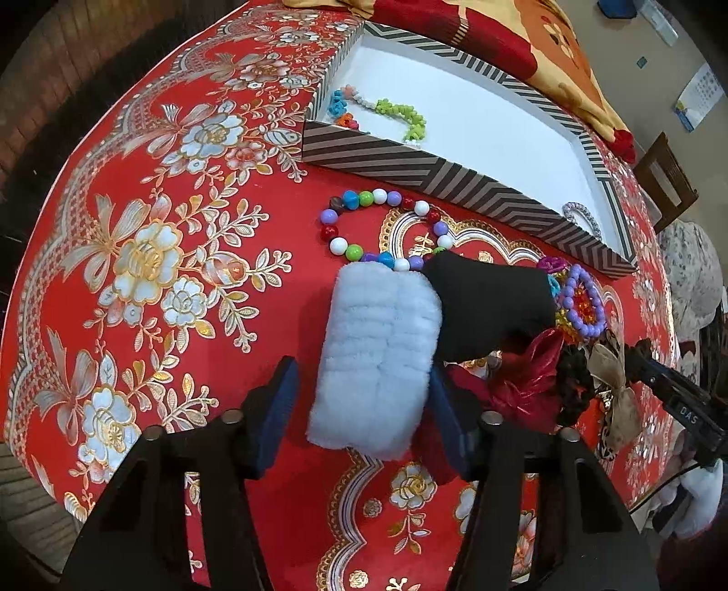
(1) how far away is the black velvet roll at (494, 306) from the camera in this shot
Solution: about 4.7 inches
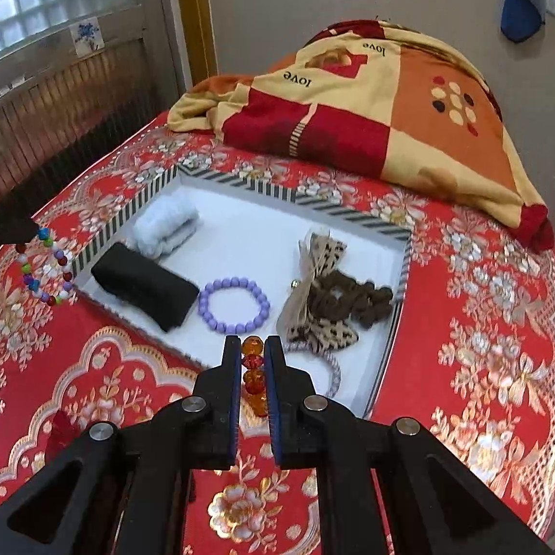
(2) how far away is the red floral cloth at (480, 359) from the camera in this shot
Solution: about 9.1 inches
